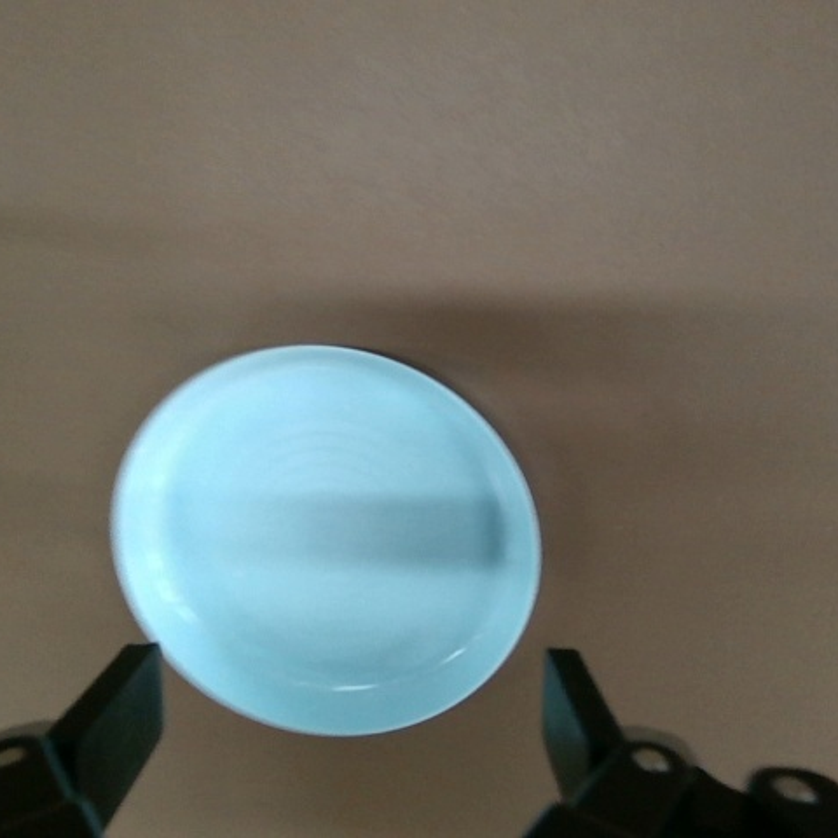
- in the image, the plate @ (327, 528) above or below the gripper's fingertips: Above
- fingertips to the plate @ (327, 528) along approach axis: 0.14 m
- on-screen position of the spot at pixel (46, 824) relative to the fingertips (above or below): Below
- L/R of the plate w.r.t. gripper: Left
